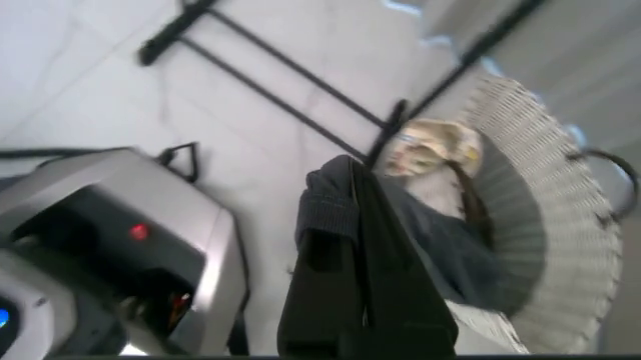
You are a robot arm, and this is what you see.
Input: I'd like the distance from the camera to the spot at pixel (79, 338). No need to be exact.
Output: 35 cm
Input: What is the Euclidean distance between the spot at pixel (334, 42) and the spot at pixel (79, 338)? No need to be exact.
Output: 107 cm
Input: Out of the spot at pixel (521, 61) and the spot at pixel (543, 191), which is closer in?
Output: The spot at pixel (543, 191)
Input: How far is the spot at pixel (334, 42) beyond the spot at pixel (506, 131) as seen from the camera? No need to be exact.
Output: 40 cm
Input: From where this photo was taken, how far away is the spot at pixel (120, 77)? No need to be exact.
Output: 91 cm
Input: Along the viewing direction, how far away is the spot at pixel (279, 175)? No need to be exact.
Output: 95 cm
